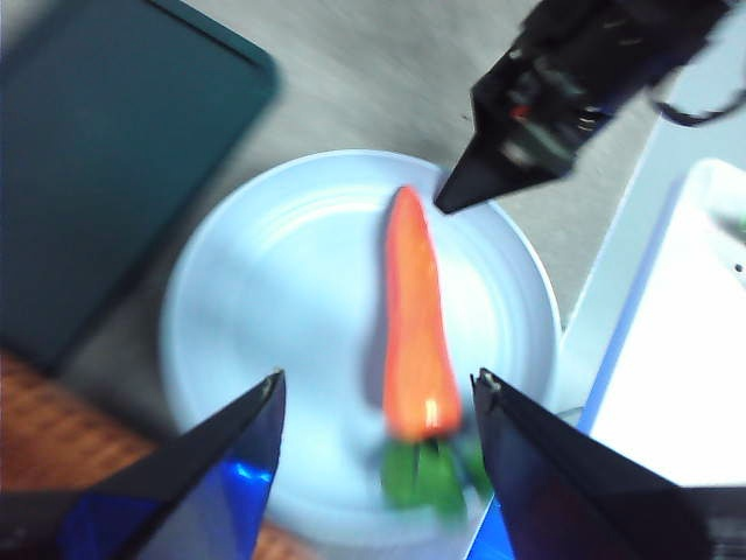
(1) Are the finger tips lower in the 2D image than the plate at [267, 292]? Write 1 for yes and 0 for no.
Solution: 1
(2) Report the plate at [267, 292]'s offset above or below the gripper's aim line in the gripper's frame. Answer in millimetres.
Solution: 44 mm down
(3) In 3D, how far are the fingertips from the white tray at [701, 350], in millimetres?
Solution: 300 mm
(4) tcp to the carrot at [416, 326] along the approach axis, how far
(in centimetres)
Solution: 15.1 cm
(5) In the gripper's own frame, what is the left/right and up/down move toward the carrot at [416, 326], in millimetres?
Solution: 19 mm right, 54 mm down
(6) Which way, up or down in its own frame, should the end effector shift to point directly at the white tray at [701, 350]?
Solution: down
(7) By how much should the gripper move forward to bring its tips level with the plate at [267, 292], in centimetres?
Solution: 17.6 cm
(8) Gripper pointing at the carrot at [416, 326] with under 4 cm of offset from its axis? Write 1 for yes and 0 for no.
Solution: 0
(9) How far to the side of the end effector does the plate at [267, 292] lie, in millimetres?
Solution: 68 mm left
